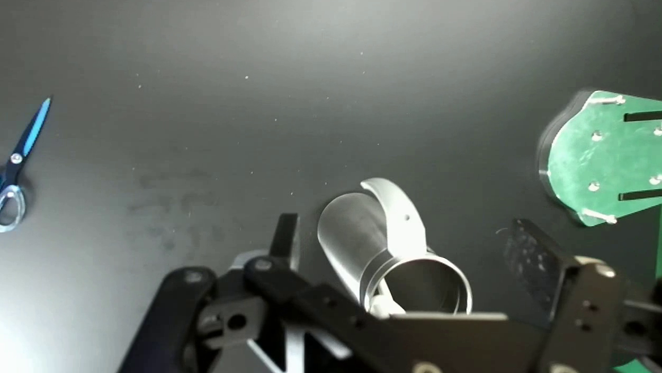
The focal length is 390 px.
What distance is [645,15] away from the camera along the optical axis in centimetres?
53.9

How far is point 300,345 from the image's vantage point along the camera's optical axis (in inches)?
3.83

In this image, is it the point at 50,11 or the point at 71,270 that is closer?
the point at 50,11

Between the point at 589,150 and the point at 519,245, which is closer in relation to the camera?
the point at 519,245

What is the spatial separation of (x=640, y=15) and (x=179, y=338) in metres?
0.701

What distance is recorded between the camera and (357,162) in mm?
505

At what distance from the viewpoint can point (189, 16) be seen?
0.443 metres

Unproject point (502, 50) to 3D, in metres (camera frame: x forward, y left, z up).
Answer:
(0.512, -0.226, 0.179)

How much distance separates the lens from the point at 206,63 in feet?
1.493

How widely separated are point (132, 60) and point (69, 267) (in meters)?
0.258

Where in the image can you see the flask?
(349, 227)

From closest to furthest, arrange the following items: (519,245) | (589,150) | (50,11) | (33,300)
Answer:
(519,245), (50,11), (33,300), (589,150)

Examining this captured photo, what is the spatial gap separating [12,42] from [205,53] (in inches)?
7.80

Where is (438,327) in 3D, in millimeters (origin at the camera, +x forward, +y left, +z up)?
(93, -26, -34)

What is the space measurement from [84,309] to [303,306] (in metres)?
0.507

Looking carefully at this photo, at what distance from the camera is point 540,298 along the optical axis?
0.446 feet

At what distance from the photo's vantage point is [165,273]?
1.604ft

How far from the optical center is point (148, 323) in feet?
0.294
